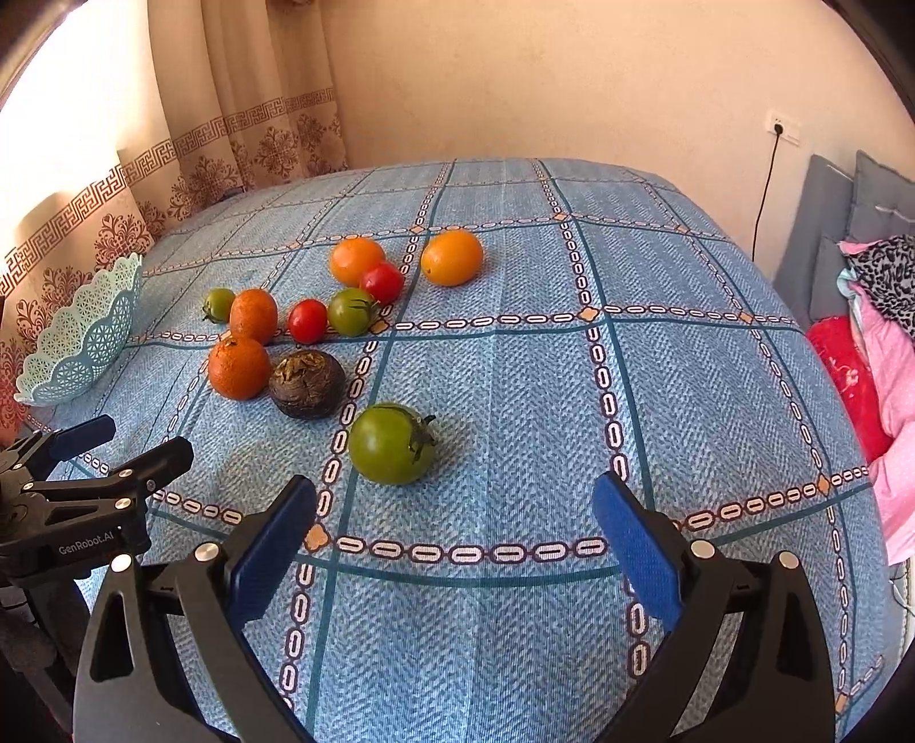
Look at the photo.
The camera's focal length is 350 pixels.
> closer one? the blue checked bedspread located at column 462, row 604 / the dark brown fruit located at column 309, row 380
Pretty sure it's the blue checked bedspread.
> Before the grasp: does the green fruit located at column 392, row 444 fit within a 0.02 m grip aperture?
nope
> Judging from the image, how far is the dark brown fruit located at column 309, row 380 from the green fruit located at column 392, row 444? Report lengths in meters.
0.065 m
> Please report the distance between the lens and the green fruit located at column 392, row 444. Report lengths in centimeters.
Looks like 12.5 cm.
